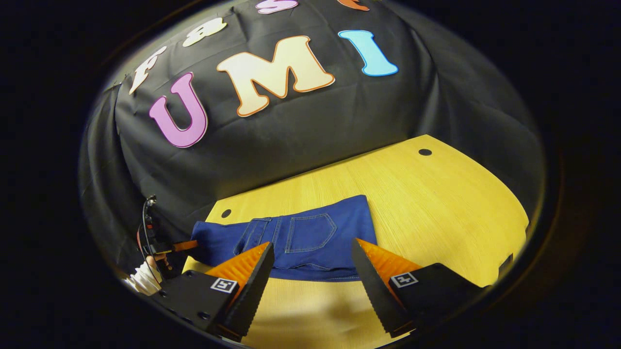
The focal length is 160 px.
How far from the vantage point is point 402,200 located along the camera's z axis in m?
0.381

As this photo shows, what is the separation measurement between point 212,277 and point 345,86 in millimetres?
637

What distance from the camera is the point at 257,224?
420 mm

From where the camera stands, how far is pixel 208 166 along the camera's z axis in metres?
0.584

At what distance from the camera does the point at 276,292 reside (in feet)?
0.911

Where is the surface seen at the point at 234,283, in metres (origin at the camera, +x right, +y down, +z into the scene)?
(-0.048, 0.074, 0.067)

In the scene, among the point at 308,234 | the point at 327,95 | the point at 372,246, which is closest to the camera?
the point at 372,246

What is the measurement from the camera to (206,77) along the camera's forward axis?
1.201 feet

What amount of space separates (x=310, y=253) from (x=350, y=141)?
19.38 inches

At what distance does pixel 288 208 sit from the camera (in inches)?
20.56

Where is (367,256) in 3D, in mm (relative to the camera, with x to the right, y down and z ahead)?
(48, 75, 112)

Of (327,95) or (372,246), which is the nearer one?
(372,246)

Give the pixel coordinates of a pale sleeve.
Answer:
(140, 281)

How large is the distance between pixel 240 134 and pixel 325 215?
45.1 cm

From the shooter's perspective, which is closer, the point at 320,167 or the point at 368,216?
the point at 368,216

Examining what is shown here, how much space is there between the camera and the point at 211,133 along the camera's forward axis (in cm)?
50.4

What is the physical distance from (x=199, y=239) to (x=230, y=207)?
0.230 metres

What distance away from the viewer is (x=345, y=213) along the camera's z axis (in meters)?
0.362
